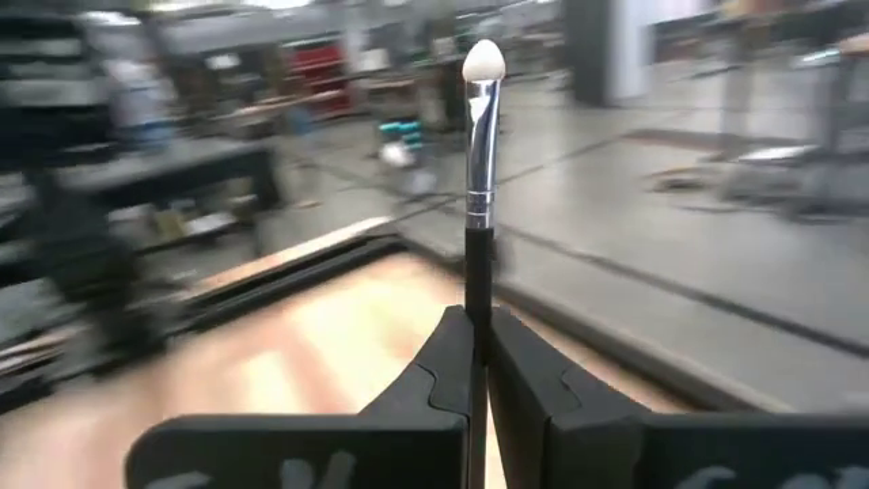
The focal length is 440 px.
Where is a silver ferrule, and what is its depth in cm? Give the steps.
Location: (484, 90)
Opposite edges: (483, 82), (483, 228)
Apparent size = 228 - 82 = 146 px
Actual size ≈ 3.2 cm
Depth = focal length × actual size / apparent size = 440 × 3.2 / 146 = 9.6 cm
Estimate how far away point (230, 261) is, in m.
2.92
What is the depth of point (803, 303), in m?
1.69
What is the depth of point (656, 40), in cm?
484.7
